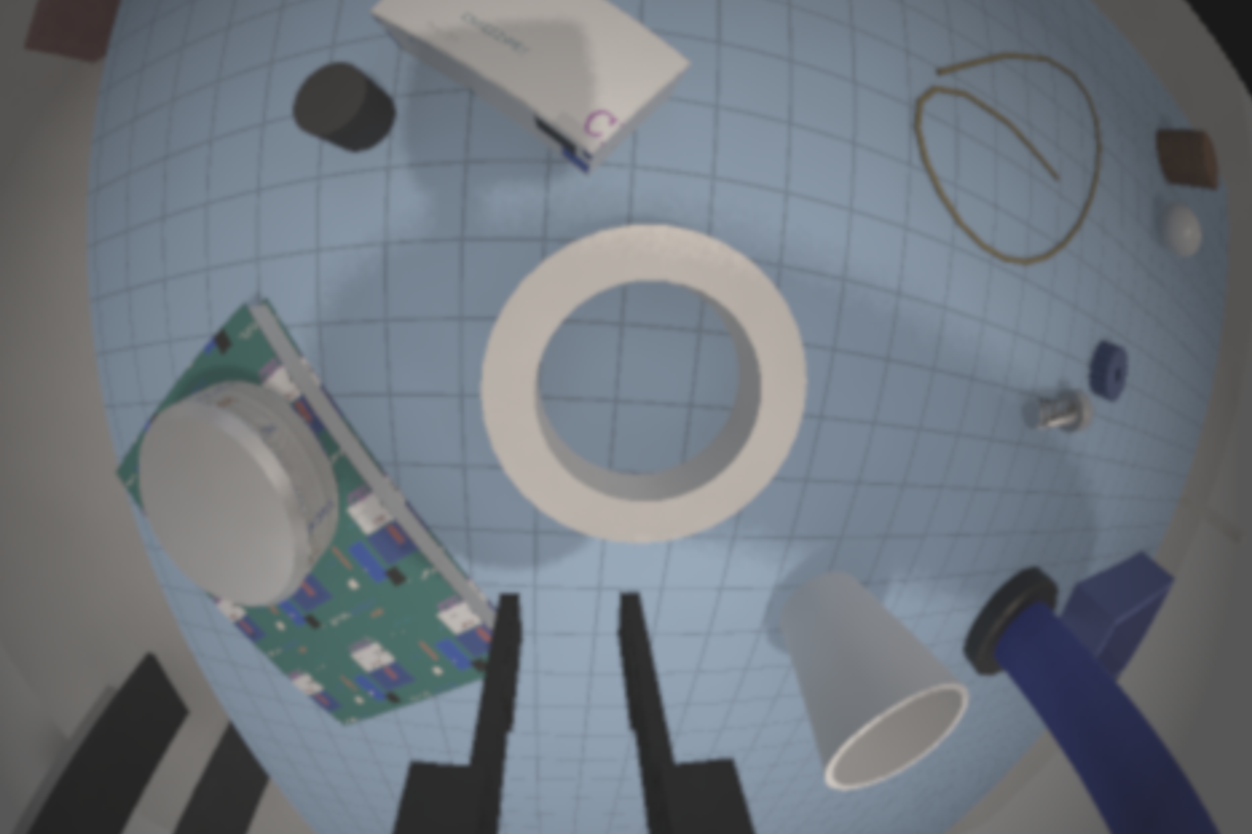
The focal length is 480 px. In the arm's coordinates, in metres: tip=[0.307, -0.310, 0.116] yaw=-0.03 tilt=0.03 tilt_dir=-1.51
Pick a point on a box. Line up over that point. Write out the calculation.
Box: pixel (537, 52)
Going straight down, the gripper lands at: (568, 529)
Error right in the image ≈ -0.010 m
Error up in the image ≈ 0.171 m
Image right, in the arm's axes = (cos(yaw), sin(yaw)) = (cos(-0.03), sin(-0.03)) = (1.000, -0.030)
Image up, in the arm's axes = (-sin(yaw), cos(yaw)) = (0.030, 1.000)
Move = error right × image right + error up × image up = -0.010 × (1.000, -0.030) + 0.171 × (0.030, 1.000) = (-0.005, 0.171) m
New position = tip + move = (0.307, -0.310) + (-0.005, 0.171) = (0.302, -0.139) m
Distance to move = √((-0.005)² + 0.171²) = 0.171 m
Lined up before the move (within 0.02 m)? 0.171 ≥ 0.02, so no
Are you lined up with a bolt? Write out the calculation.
Bolt: pixel (1060, 411)
Going straight down, the gripper lands at: (568, 529)
Error right in the image ≈ 0.256 m
Error up in the image ≈ 0.072 m
Image right, in the arm's axes = (cos(yaw), sin(yaw)) = (cos(-0.03), sin(-0.03)) = (1.000, -0.030)
Image up, in the arm's axes = (-sin(yaw), cos(yaw)) = (0.030, 1.000)
Move = error right × image right + error up × image up = 0.256 × (1.000, -0.030) + 0.072 × (0.030, 1.000) = (0.258, 0.064) m
New position = tip + move = (0.307, -0.310) + (0.258, 0.064) = (0.565, -0.246) m
Distance to move = √(0.258² + 0.064²) = 0.266 m
Lined up (within 0.02 m)? 0.266 ≥ 0.02, so no
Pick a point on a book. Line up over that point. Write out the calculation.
Book: pixel (376, 567)
Going straight down, the gripper lands at: (568, 529)
Error right in the image ≈ -0.081 m
Error up in the image ≈ -0.009 m
Image right, in the arm's axes = (cos(yaw), sin(yaw)) = (cos(-0.03), sin(-0.03)) = (1.000, -0.030)
Image up, in the arm's axes = (-sin(yaw), cos(yaw)) = (0.030, 1.000)
Move = error right × image right + error up × image up = -0.081 × (1.000, -0.030) + (-0.009) × (0.030, 1.000) = (-0.081, -0.007) m
New position = tip + move = (0.307, -0.310) + (-0.081, -0.007) = (0.226, -0.317) m
Distance to move = √((-0.081)² + (-0.007)²) = 0.081 m
Lined up before the move (within 0.02 m)? 0.081 ≥ 0.02, so no
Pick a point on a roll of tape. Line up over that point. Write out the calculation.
Roll of tape: pixel (703, 473)
Going straight down, the gripper lands at: (568, 529)
Error right in the image ≈ 0.050 m
Error up in the image ≈ 0.033 m
Image right, in the arm's axes = (cos(yaw), sin(yaw)) = (cos(-0.03), sin(-0.03)) = (1.000, -0.030)
Image up, in the arm's axes = (-sin(yaw), cos(yaw)) = (0.030, 1.000)
Move = error right × image right + error up × image up = 0.050 × (1.000, -0.030) + 0.033 × (0.030, 1.000) = (0.051, 0.032) m
New position = tip + move = (0.307, -0.310) + (0.051, 0.032) = (0.358, -0.278) m
Distance to move = √(0.051² + 0.032²) = 0.060 m
Lined up before the move (within 0.02 m)? 0.060 ≥ 0.02, so no
